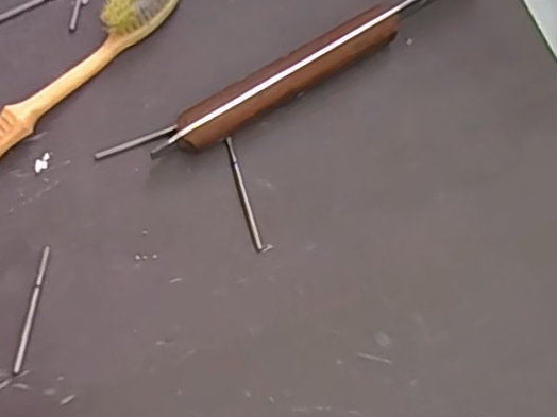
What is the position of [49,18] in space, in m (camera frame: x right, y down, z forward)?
(-0.089, -0.074, 0.251)

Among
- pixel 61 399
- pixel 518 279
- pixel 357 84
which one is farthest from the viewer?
pixel 357 84

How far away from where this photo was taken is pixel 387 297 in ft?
0.707

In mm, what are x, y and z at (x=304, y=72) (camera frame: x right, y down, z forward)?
(9, -48, 231)

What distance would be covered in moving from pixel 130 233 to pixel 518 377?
14.0 cm

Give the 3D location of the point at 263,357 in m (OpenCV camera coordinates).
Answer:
(-0.005, 0.049, 0.208)

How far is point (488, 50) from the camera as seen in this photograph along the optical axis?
0.255 metres

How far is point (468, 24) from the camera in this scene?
0.257 meters

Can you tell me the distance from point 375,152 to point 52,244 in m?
0.120

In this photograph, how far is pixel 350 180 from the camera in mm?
232

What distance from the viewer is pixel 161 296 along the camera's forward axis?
214 mm

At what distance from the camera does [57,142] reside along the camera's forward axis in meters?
0.234

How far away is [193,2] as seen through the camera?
0.837 feet

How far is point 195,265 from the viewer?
0.717 ft

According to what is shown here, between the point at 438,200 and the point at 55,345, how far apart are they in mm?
141

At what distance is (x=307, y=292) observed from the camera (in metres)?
0.215

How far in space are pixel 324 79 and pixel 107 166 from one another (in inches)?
3.39

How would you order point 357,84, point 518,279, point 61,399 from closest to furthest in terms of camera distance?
point 61,399 < point 518,279 < point 357,84

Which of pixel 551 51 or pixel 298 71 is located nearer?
pixel 298 71

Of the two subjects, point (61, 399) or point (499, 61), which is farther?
point (499, 61)

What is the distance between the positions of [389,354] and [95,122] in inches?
5.27

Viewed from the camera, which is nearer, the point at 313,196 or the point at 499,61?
the point at 313,196

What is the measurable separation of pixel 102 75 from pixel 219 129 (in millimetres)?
54
